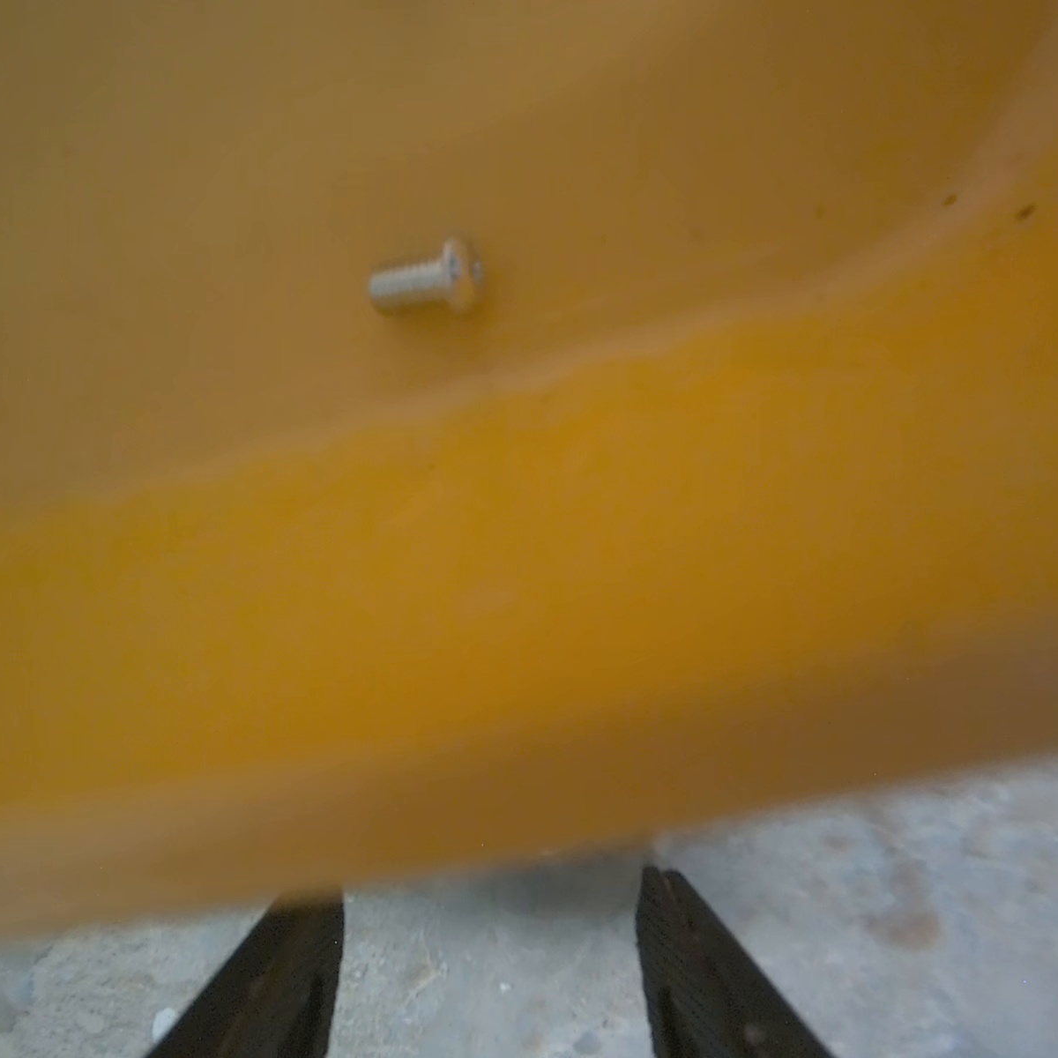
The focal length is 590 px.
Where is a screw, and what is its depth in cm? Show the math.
Pixel: (443, 280)
Endpoints: (377, 310), (480, 264)
Apparent span = sqrt((480 - 377)^2 + (310 - 264)^2) = 113 px
True span ≈ 1.4 cm
Depth = focal length * true span / apparent span = 590 * 1.4 / 113 = 7.3 cm
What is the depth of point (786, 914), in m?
0.10
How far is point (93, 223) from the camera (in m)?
0.07
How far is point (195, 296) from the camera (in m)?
0.08
